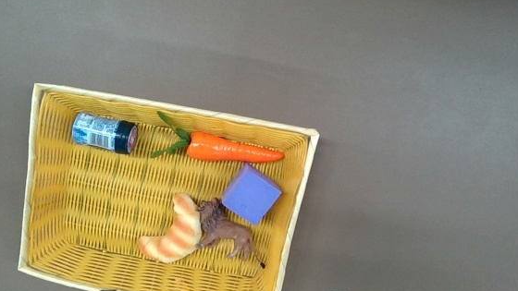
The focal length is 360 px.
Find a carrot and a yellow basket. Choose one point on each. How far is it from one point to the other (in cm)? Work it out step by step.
Carrot: at (206, 146), depth ≈ 52.3 cm
Yellow basket: at (93, 199), depth ≈ 56.6 cm
Gap in the image plane ≈ 20.2 cm
Depth gap = 56.6 − 52.3 = 4.3 cm
Total distance = √(gap in the image plane² + depth gap²) = √(20.2² + 4.3²) = 20.7 cm
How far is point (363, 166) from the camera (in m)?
0.565
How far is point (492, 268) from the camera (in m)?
0.591
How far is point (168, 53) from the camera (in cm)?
53.8
